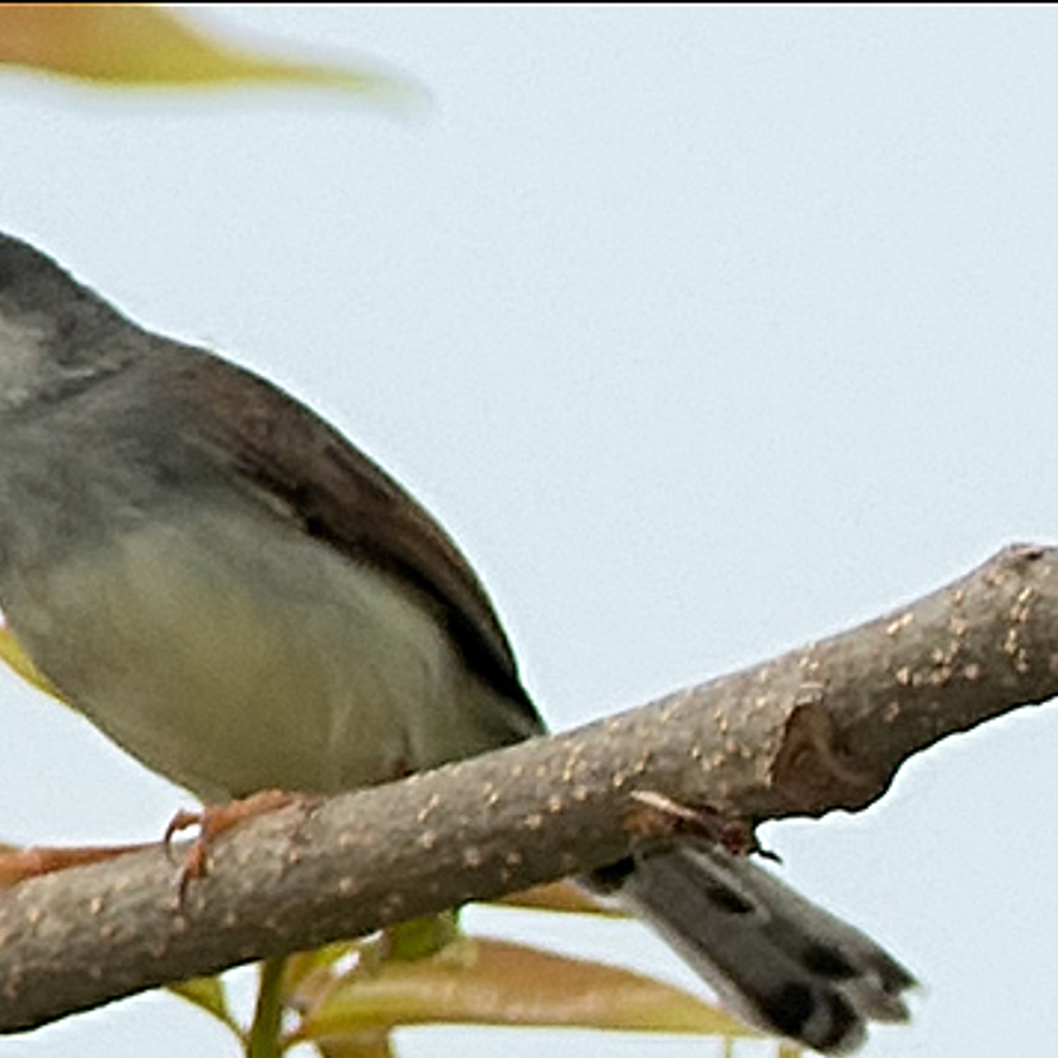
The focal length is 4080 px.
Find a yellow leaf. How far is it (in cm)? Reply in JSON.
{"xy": [508, 994], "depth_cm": 36.5}
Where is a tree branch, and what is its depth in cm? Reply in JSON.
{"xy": [422, 831], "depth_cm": 37.4}
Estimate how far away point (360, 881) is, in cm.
37.7
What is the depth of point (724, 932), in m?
0.528
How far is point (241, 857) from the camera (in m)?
0.386
